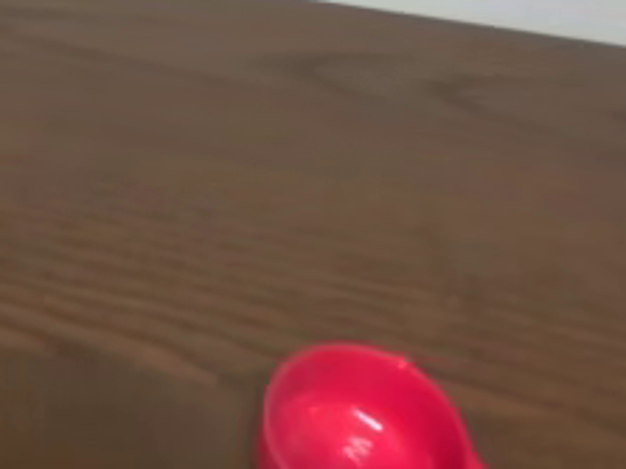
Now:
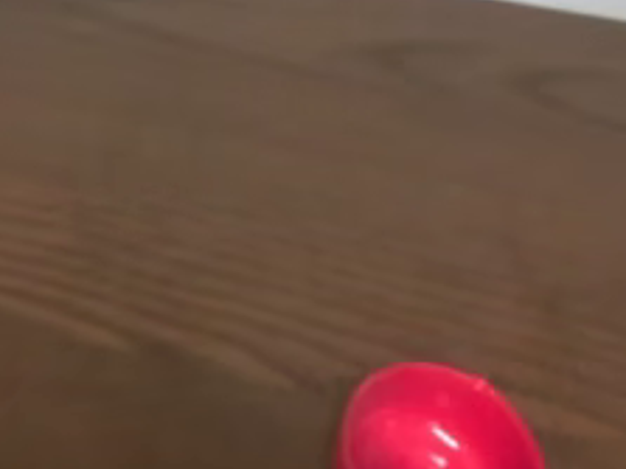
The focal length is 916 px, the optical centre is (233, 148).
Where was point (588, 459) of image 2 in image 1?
[513, 438]
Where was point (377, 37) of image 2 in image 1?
[292, 51]
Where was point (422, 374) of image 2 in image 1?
[343, 354]
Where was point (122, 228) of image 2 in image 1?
[34, 233]
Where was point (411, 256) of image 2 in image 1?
[330, 252]
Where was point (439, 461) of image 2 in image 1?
[363, 443]
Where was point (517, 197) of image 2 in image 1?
[434, 195]
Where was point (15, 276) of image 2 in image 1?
out of view
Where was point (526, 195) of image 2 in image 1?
[442, 192]
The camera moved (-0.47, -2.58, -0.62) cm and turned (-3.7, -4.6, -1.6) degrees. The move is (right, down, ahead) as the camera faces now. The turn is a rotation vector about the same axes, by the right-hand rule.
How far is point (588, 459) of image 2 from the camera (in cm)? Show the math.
Same point in image 1: (513, 438)
Lens distortion: small
With the camera's turn undone = (513, 438) rotated by (3.7, 4.6, 1.6) degrees = (582, 390)
Disparity in y = 390 - 459 = -69 px
Pixels from centre = 390 - 148 = 242 px
Depth = (focal length * move down - pixels from centre * move ahead) / disparity = (916 * (-2.58) - 242 * (-0.62)) / (-69) = (-2363.28 - (-150.04)) / (-69) = -2213.24 / (-69) = 32.1 cm
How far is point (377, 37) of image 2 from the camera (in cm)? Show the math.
Same point in image 1: (292, 51)
Lens distortion: small
With the camera's turn undone = (292, 51) rotated by (3.7, 4.6, 1.6) degrees = (371, -8)
Disparity in y = -8 - 37 = -45 px
Pixels from centre = -8 - 148 = -156 px
Depth = (focal length * move down - pixels from centre * move ahead) / disparity = (916 * (-2.58) - (-156) * (-0.62)) / (-45) = (-2363.28 - 96.72) / (-45) = -2460 / (-45) = 54.7 cm
